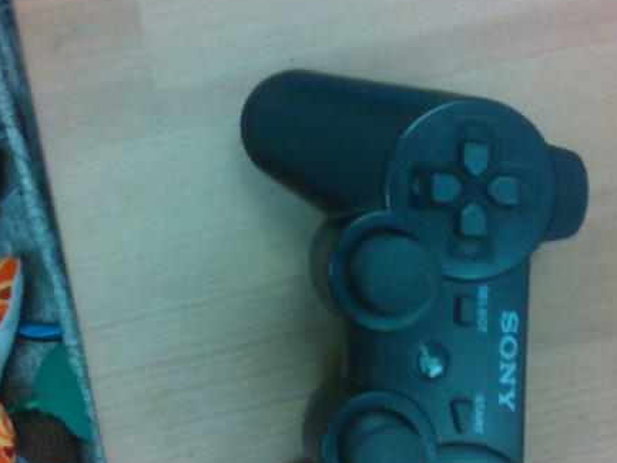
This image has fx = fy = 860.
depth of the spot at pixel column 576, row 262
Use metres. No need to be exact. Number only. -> 0.23
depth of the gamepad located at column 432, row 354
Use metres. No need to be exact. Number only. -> 0.17
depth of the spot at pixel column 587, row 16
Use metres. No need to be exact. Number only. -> 0.23
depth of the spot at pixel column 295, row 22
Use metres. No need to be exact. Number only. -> 0.22
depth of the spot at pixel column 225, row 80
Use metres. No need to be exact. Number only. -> 0.22
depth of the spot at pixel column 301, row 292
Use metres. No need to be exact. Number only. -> 0.22
